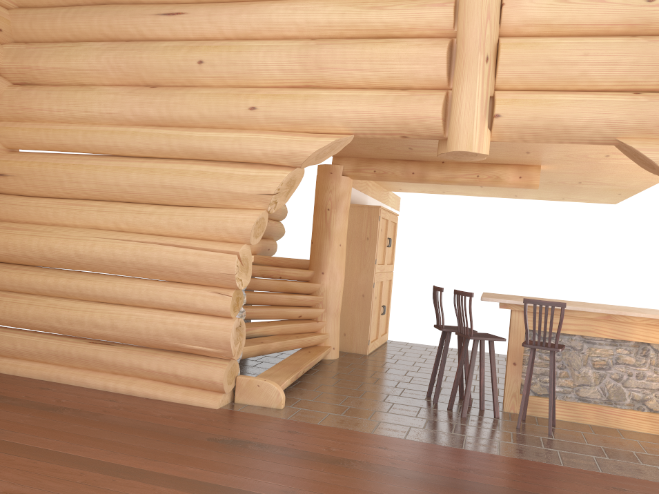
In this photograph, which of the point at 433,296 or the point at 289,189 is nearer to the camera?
the point at 289,189

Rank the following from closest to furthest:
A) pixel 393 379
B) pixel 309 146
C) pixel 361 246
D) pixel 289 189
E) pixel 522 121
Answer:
pixel 522 121
pixel 309 146
pixel 289 189
pixel 393 379
pixel 361 246

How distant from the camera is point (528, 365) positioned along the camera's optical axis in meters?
6.26

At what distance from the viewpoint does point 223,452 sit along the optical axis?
475cm

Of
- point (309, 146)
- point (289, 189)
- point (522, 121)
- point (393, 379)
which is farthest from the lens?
point (393, 379)

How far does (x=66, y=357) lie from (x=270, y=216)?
446 centimetres

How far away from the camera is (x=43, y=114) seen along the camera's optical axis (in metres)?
6.65

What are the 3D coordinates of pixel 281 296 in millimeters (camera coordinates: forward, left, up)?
(8780, 695, -709)

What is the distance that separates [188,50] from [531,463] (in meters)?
5.02

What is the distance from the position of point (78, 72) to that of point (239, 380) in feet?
12.2

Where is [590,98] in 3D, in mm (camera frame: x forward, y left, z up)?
(5185, -2199, 1254)

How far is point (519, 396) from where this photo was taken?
683cm

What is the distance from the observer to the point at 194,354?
20.5ft

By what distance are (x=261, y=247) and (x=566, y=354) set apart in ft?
16.0

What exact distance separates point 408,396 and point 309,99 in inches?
143

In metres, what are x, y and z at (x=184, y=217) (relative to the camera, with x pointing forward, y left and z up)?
(6.24, 1.48, 0.30)

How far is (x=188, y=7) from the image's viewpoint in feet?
20.6

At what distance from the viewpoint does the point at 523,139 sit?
543 centimetres

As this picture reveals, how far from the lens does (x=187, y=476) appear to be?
422cm

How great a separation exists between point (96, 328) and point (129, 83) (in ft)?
8.59

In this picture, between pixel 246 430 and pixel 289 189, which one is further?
pixel 289 189

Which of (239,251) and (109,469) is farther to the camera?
(239,251)

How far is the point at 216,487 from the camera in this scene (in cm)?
408
